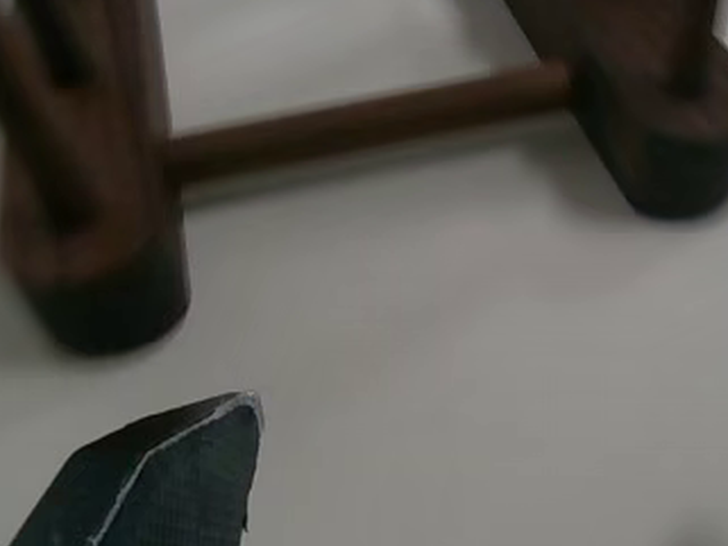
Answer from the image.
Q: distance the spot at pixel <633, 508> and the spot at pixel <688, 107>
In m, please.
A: Straight line: 0.075 m.
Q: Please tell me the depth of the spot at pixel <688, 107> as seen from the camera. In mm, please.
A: I'd say 157 mm.
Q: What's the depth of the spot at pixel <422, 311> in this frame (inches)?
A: I'd say 6.1 in.
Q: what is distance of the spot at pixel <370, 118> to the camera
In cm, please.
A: Roughly 17.9 cm.
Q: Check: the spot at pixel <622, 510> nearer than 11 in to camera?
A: Yes
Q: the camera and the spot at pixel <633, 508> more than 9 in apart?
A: No
